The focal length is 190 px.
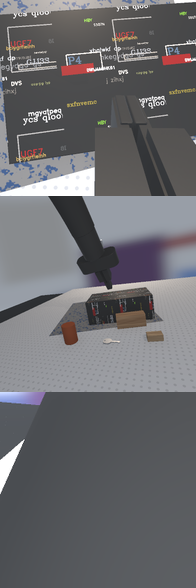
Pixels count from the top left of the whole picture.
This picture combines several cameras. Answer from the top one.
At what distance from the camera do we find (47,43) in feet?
0.541

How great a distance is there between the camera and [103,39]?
17.2 cm

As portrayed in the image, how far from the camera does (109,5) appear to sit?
26.5cm

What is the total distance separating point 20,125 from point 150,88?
0.117m

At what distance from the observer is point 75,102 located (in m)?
0.163

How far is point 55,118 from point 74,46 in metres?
0.065

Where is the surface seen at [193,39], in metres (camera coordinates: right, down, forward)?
(0.091, -0.056, 0.185)

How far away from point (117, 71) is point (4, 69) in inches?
3.81

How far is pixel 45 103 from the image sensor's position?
0.159 m

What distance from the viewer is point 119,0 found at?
26.9 cm

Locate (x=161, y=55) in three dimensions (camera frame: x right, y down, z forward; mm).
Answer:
(59, -39, 179)

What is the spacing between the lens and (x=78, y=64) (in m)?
0.167

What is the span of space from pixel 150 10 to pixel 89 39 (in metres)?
0.065

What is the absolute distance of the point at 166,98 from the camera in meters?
0.175
